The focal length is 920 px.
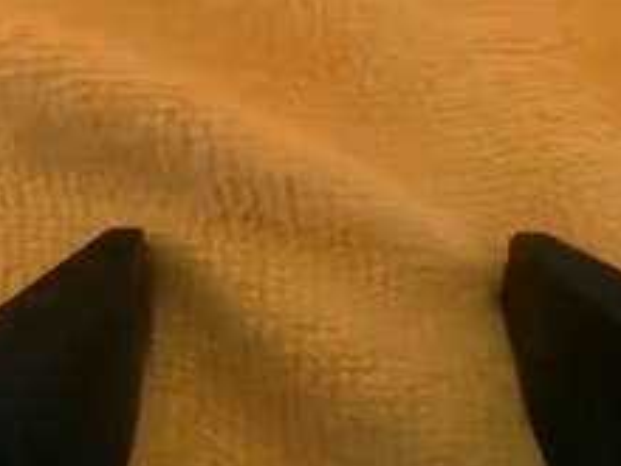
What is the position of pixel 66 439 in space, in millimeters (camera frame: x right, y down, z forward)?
(-21, 18, 81)

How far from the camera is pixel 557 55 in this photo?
130 millimetres

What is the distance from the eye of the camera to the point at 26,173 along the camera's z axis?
0.383 feet

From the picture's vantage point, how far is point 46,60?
11.6cm

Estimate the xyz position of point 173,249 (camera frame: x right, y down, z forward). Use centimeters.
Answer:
(-1.7, 0.2, 11.5)

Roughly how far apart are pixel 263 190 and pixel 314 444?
0.031 meters

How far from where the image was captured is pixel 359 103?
0.406ft

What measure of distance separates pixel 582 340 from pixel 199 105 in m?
0.054

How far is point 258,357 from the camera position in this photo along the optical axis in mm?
112

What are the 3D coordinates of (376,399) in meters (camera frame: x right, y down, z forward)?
(0.007, 0.019, 0.110)

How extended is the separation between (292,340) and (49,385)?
0.136ft

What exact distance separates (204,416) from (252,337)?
0.036ft

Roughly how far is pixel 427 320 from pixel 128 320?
36mm

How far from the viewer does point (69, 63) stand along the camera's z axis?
0.116 meters

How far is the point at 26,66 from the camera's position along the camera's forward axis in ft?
0.379

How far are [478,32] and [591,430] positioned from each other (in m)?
0.060

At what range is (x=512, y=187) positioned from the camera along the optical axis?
0.122 meters

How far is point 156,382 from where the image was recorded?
0.368ft
